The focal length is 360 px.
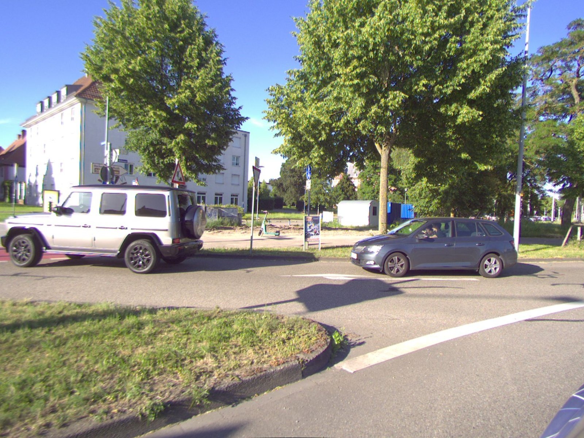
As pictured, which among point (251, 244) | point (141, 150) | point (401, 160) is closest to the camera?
point (251, 244)

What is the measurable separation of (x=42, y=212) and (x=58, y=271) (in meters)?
1.75

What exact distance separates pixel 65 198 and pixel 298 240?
31.6ft

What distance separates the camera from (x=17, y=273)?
24.7 feet

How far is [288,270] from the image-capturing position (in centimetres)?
898

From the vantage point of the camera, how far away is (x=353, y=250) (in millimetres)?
9469

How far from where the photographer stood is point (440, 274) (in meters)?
8.97

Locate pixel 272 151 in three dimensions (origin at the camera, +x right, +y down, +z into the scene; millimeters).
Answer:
(-687, -2300, 12833)

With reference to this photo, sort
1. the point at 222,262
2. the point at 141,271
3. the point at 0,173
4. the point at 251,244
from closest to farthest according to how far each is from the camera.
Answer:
the point at 141,271 < the point at 222,262 < the point at 251,244 < the point at 0,173

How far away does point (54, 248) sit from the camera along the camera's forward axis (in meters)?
8.41

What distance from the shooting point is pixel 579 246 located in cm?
1605

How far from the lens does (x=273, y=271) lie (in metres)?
8.66

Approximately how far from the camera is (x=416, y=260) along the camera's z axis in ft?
28.5

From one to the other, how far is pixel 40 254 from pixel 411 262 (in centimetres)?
873

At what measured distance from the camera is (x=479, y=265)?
881cm

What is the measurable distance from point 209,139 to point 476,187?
17240 millimetres

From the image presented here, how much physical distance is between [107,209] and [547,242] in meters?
19.5

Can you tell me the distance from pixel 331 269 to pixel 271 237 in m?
7.96

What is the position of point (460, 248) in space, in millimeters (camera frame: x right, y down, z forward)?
(4089, 687, 8782)

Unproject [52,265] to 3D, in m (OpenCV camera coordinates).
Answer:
(-5.73, 1.06, 8.70)

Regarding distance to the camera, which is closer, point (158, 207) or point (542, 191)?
point (158, 207)

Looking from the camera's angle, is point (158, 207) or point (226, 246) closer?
point (158, 207)
